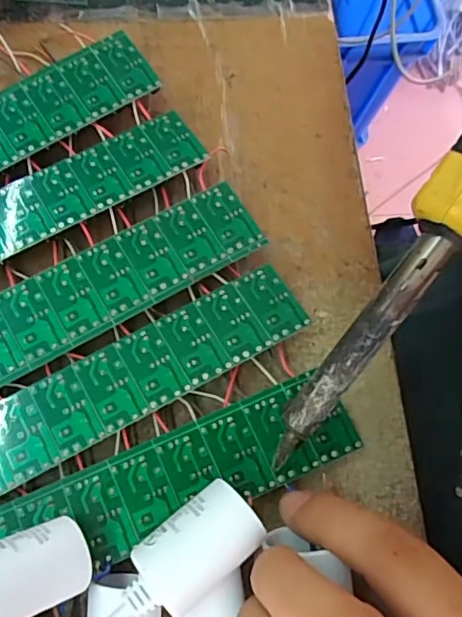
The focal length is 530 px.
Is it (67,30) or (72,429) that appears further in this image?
(67,30)

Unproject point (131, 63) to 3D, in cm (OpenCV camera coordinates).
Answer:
(-5.2, -12.4, 27.2)

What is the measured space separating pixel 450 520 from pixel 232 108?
22.4 cm

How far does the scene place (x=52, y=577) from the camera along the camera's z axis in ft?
0.574

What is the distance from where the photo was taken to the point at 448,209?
18.7cm

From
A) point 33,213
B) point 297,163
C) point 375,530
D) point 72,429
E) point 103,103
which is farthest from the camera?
point 297,163

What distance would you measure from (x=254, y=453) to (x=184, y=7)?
252 millimetres

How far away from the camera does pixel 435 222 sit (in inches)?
7.51

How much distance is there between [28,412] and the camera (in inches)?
8.35

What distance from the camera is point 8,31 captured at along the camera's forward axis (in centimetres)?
28.4

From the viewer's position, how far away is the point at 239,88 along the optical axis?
0.982 feet

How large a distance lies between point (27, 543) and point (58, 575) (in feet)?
0.056

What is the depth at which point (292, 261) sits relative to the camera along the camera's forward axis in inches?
10.75

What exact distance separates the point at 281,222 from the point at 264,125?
58 mm

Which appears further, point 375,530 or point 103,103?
point 103,103

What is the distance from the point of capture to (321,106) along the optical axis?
30.6 centimetres

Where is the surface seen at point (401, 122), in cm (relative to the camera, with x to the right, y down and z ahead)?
(41.6, -46.6, 145.3)

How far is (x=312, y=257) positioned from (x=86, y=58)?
0.497 ft

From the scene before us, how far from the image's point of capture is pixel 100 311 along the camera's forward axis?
0.230m

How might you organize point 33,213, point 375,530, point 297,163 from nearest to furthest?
point 375,530 < point 33,213 < point 297,163

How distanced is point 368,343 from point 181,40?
0.210 meters

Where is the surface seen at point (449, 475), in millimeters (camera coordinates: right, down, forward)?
(91, 72, 242)
